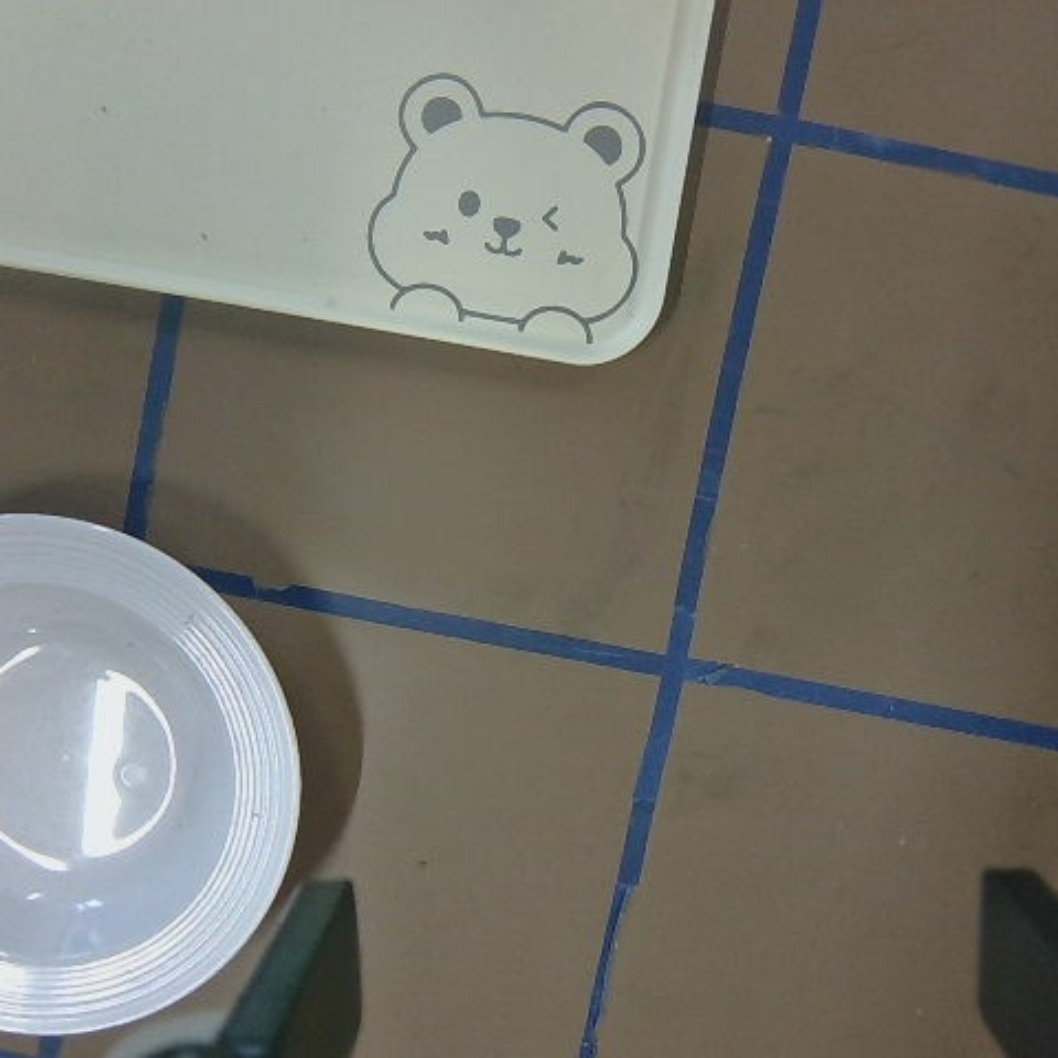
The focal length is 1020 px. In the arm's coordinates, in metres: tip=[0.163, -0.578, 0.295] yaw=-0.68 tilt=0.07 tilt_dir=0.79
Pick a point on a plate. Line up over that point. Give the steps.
Plate: pixel (89, 750)
Where the gripper would land: (612, 646)
Offset right in the image ~ -0.231 m
Offset up in the image ~ -0.040 m
Image right, in the arm's axes = (cos(yaw), sin(yaw)) = (cos(-0.68), sin(-0.68)) = (0.778, -0.629)
Image up, in the arm's axes = (-sin(yaw), cos(yaw)) = (0.629, 0.778)
Move = offset right * image right + offset up * image up = -0.231 * (0.778, -0.629) + (-0.040) * (0.629, 0.778) = (-0.205, 0.114) m
Goal = tip + move = (0.163, -0.578) + (-0.205, 0.114) = (-0.042, -0.464) m
Length of the move = sqrt((-0.205)**2 + 0.114**2) = 0.235 m
Lined up already (within 0.02 m)? 0.235 >= 0.02, so no
